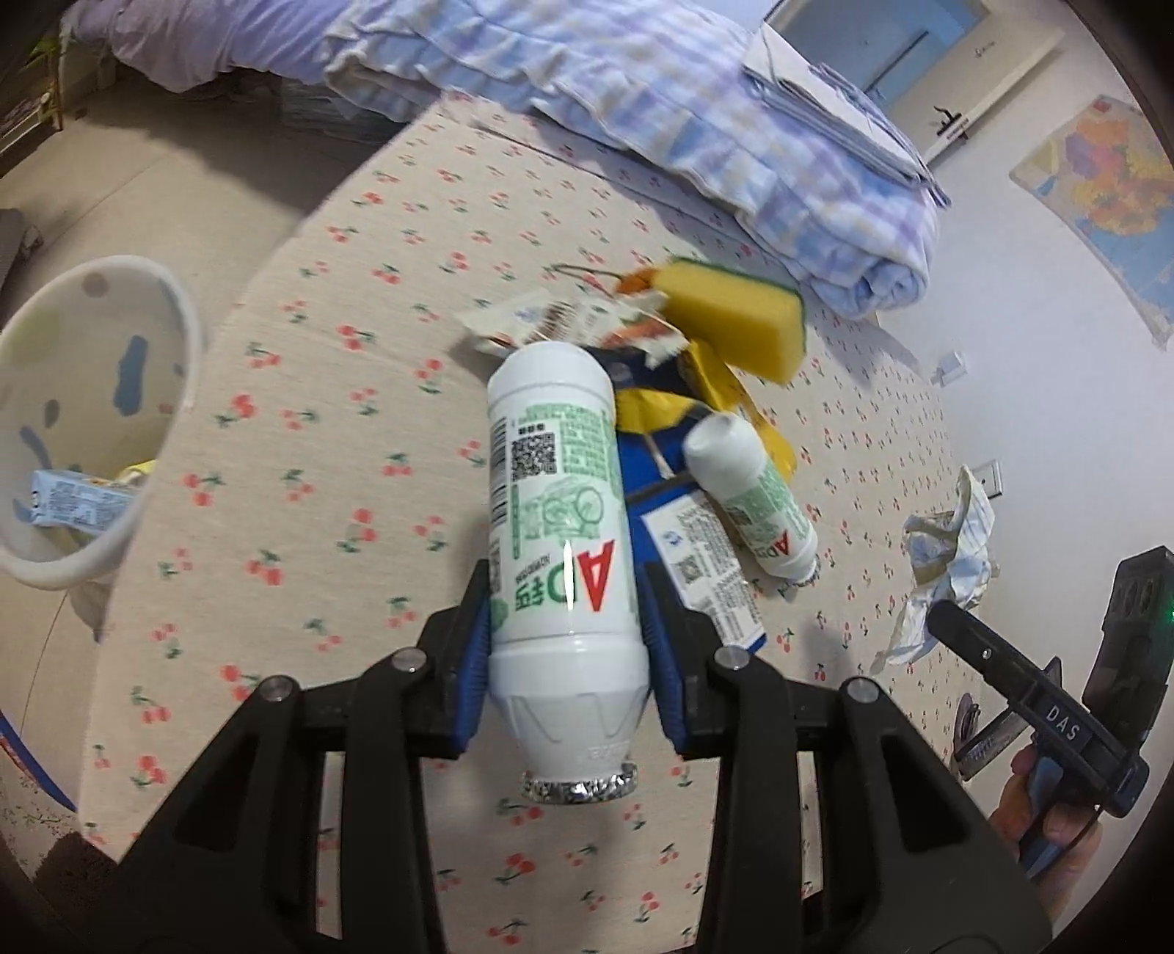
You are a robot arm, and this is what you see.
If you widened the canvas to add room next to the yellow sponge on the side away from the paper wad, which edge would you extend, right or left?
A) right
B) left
B) left

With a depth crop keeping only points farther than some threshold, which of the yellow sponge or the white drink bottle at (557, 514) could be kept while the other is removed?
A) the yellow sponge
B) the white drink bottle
A) the yellow sponge

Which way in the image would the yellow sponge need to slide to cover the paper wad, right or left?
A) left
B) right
B) right

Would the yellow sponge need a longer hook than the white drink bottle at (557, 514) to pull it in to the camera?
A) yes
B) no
A) yes

